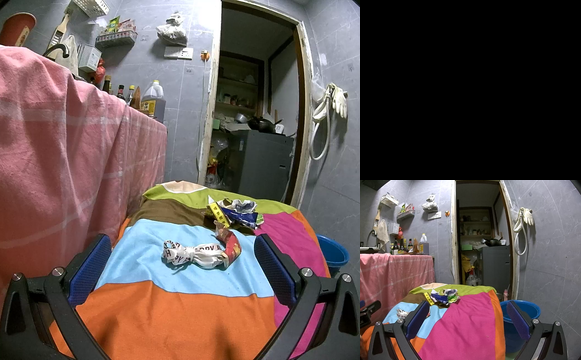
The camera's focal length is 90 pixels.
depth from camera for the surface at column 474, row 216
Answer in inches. About 82.8 in.
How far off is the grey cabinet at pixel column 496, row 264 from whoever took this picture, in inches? About 52.9 in.
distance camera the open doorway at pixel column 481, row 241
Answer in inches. About 85.7 in.
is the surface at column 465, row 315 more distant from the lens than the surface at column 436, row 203 No.
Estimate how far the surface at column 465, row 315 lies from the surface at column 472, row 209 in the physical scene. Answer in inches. About 97.7 in.
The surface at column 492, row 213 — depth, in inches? About 78.7 in.
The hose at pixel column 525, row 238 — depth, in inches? About 31.9 in.
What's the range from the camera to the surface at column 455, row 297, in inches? About 14.6 in.
